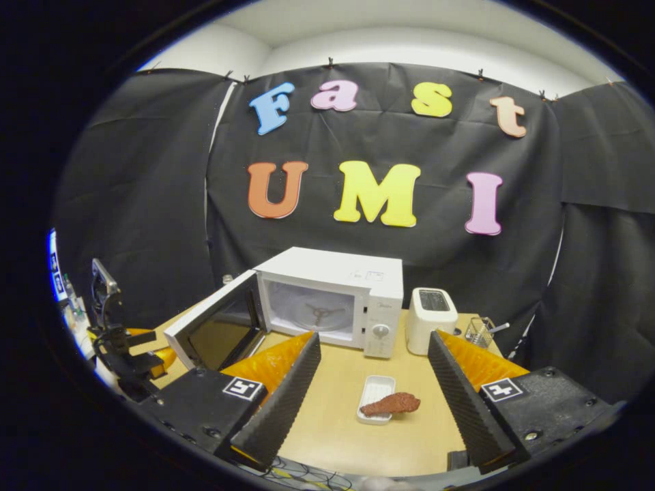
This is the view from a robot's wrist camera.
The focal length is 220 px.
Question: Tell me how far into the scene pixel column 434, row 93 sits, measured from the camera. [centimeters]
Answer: Estimated at 69.9 centimetres.

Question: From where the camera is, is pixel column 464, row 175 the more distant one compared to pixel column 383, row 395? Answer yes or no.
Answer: Yes

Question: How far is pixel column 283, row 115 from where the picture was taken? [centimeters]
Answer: The depth is 91.0 centimetres.

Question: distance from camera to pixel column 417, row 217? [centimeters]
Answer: About 85.2 centimetres.

